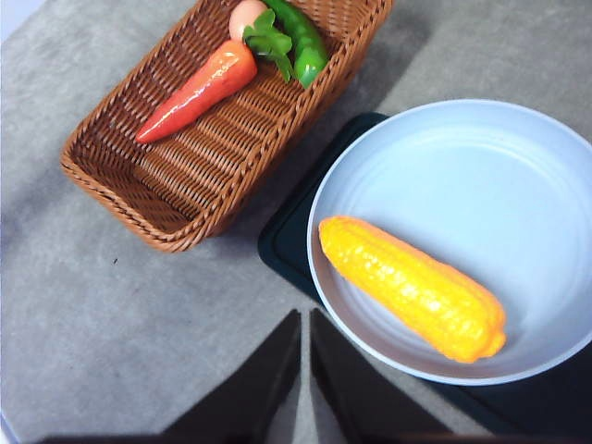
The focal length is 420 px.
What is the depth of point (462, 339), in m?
0.230
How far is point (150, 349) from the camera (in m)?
0.333
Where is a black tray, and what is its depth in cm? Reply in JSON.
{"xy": [549, 404], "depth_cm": 23.8}
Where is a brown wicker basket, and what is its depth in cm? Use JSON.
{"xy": [178, 189], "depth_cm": 38.6}
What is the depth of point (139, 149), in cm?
41.5
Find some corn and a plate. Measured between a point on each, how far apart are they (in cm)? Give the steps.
Corn: at (437, 301), depth ~ 23.7 cm
Plate: at (479, 182), depth ~ 30.5 cm
Offset across the image ~ 9.0 cm
Depth offset = 30.5 - 23.7 = 6.8 cm
Distance = sqrt(offset across the image**2 + depth offset**2) = sqrt(9.0**2 + 6.8**2) = 11.3 cm
